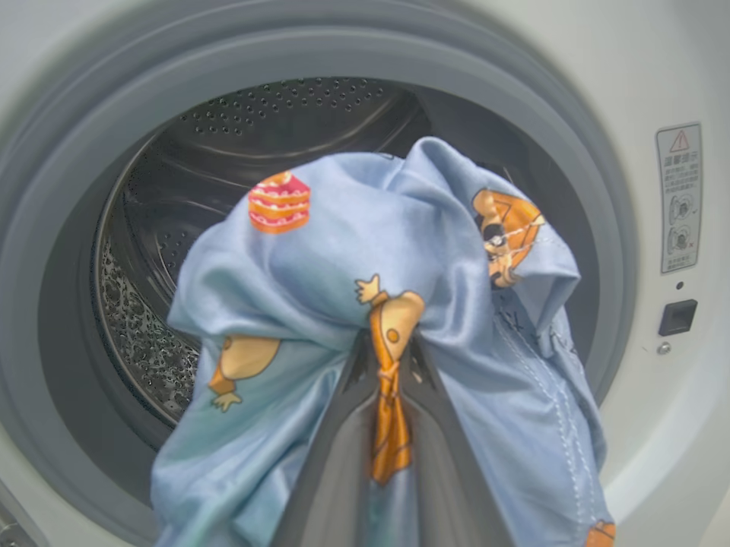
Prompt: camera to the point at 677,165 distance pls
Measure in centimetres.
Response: 17 centimetres.

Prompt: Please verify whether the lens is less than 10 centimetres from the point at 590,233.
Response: No.

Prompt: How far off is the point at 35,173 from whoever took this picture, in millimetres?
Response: 143 millimetres.

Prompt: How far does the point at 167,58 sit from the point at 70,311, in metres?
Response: 0.14 metres.

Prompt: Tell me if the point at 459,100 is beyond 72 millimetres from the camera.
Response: Yes.

